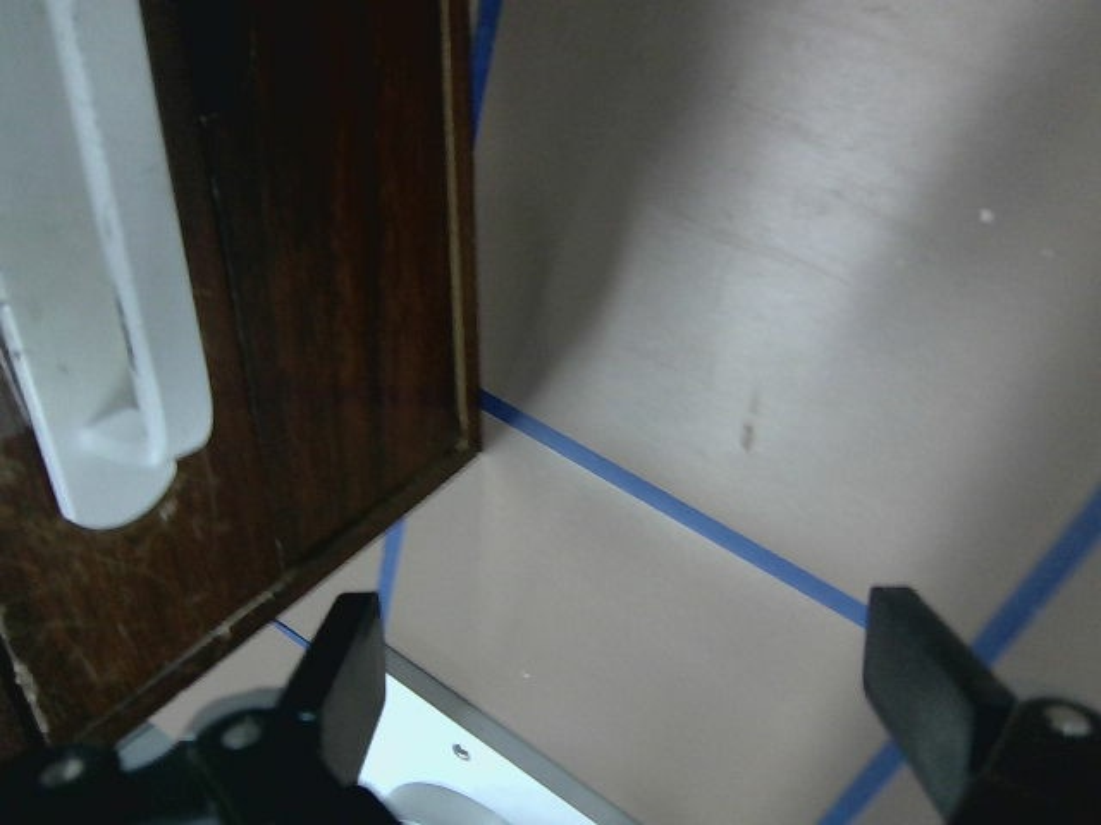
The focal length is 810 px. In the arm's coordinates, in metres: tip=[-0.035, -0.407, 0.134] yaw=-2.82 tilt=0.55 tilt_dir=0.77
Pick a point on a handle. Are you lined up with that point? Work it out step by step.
Handle: pixel (97, 310)
Spot straight below the gripper: (806, 368)
Offset right in the image ≈ -0.114 m
Offset up in the image ≈ 0.052 m
Image right, in the arm's axes = (cos(yaw), sin(yaw)) = (cos(-2.82), sin(-2.82)) = (-0.949, -0.316)
Image up, in the arm's axes = (-sin(yaw), cos(yaw)) = (0.316, -0.949)
Move = offset right × image right + offset up × image up = -0.114 × (-0.949, -0.316) + 0.052 × (0.316, -0.949) = (0.125, -0.013) m
Target = tip + move = (-0.035, -0.407) + (0.125, -0.013) = (0.090, -0.420) m
Length of the move = √(0.125² + (-0.013)²) = 0.126 m
Lined up (within 0.02 m)? 0.126 ≥ 0.02, so no
